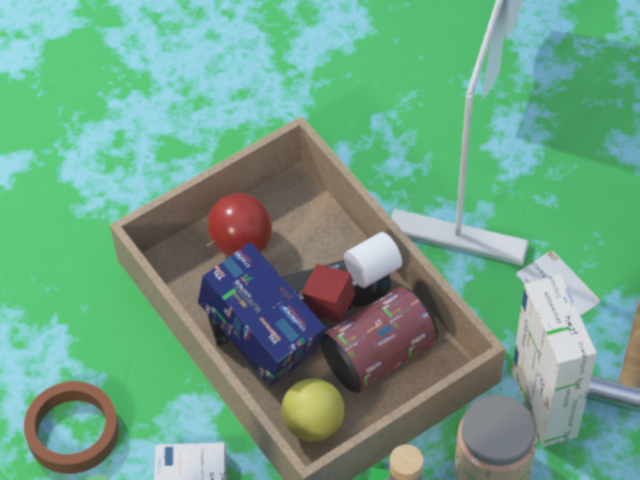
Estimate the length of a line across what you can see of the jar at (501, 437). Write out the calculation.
Actual size ≈ 7.9 cm
Opposite edges: (458, 437), (536, 437)
Size in pixels = 536 - 458 = 78 px
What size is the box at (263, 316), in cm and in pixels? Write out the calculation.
Actual size ≈ 13.9 cm
Opposite edges: (219, 265), (302, 362)
Size in pixels = √((302 - 219)² + (362 - 265)²) = 128 px
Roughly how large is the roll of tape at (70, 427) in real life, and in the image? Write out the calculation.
Actual size ≈ 9.8 cm
Opposite edges: (27, 442), (115, 412)
Size in pixels = √((115 - 27)² + (442 - 412)²) = 93 px
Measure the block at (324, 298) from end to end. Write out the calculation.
Actual size ≈ 5.7 cm
Opposite edges: (317, 315), (339, 270)
Size in pixels = √((339 - 317)² + (315 - 270)²) = 50 px
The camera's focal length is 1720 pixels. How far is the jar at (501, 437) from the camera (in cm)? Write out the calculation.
Depth = focal length × actual size / size in pixels = 1720 × 7.9 / 78 = 174.2 cm
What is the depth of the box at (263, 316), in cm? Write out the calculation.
Depth = focal length × actual size / size in pixels = 1720 × 13.9 / 128 = 186.8 cm
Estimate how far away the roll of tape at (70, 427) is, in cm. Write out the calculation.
Depth = focal length × actual size / size in pixels = 1720 × 9.8 / 93 = 181.2 cm
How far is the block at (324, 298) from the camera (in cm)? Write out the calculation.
Depth = focal length × actual size / size in pixels = 1720 × 5.7 / 50 = 196.1 cm
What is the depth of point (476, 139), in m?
2.056
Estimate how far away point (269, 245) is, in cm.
197.6
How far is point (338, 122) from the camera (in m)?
2.075
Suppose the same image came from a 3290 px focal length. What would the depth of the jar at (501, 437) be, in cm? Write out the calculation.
Depth = focal length × actual size / size in pixels = 3290 × 7.9 / 78 = 333.2 cm
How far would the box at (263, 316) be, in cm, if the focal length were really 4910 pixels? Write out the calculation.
Depth = focal length × actual size / size in pixels = 4910 × 13.9 / 128 = 533.2 cm
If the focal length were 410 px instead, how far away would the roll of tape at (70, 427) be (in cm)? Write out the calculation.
Depth = focal length × actual size / size in pixels = 410 × 9.8 / 93 = 43.2 cm
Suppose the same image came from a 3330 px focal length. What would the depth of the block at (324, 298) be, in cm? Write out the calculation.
Depth = focal length × actual size / size in pixels = 3330 × 5.7 / 50 = 379.6 cm
